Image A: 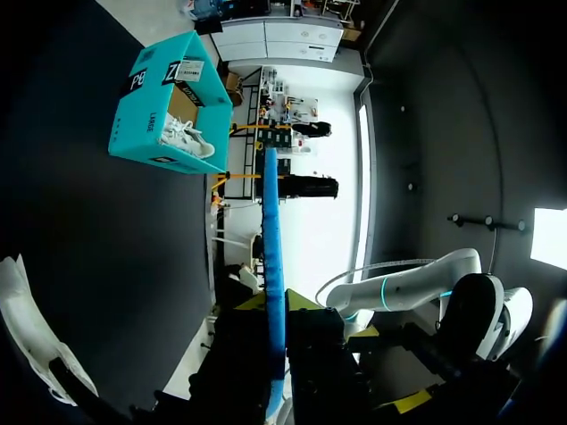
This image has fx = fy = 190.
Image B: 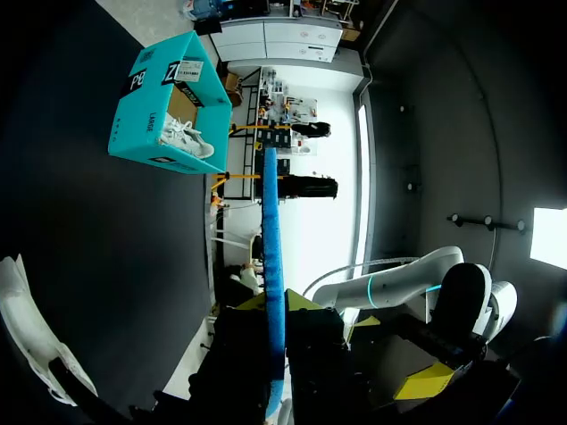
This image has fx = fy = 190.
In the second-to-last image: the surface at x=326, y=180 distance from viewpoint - 227 cm.
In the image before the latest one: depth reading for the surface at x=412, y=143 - 251 cm.
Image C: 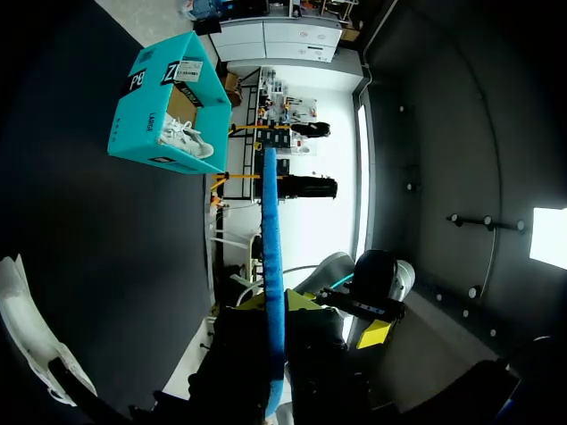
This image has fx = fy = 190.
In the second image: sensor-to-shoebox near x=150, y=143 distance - 24 cm.
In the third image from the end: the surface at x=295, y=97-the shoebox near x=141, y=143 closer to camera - The shoebox near x=141, y=143.
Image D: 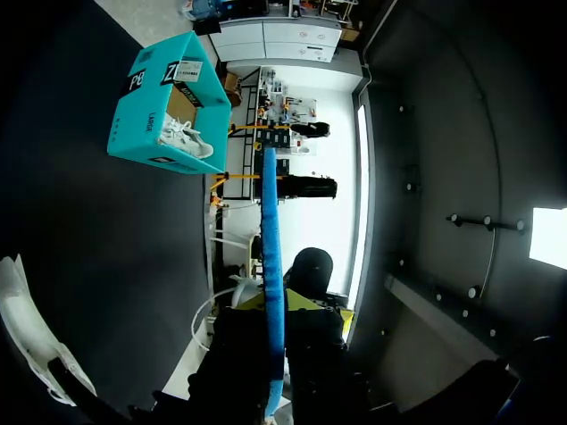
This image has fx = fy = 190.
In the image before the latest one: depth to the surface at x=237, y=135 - 315 cm.
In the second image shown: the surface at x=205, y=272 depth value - 85 cm.
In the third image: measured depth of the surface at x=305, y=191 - 224 cm.
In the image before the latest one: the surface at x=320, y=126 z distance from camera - 240 cm.
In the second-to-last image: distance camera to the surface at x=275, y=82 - 286 cm.
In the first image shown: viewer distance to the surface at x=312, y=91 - 311 cm.
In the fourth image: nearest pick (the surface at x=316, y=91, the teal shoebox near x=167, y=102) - The teal shoebox near x=167, y=102.
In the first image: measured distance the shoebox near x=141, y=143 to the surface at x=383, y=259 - 348 cm.
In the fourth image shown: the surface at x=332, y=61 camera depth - 244 cm.
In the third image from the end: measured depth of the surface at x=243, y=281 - 219 cm.
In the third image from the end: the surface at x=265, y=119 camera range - 267 cm.
